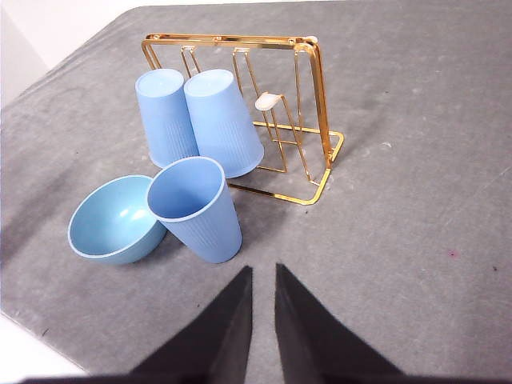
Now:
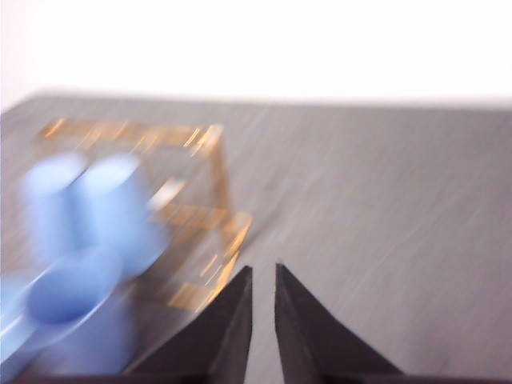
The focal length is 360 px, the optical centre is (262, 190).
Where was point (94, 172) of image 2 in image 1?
[197, 81]
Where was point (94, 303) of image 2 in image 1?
[203, 203]
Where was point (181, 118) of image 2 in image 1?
[274, 22]
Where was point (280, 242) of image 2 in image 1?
[377, 156]
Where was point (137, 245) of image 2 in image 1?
[237, 153]
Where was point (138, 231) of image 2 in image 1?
[238, 140]
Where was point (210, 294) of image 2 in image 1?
[304, 203]
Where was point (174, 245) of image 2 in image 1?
[269, 155]
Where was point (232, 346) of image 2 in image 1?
on the gripper
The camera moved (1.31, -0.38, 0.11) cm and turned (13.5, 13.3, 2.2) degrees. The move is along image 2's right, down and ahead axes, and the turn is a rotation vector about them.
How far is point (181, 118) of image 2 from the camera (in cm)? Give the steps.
In image 1: (274, 22)
Lens distortion: small
Without the rotation = (274, 22) rotated by (-13.5, -13.3, -2.2) degrees = (187, 116)
Disparity in x = 187 - 181 = 6 px, too small to triangulate
Depth ~ 78.3 cm
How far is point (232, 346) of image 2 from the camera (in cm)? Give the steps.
In image 1: it moves with the camera, so can't triangulate
Depth ~ 8.3 cm
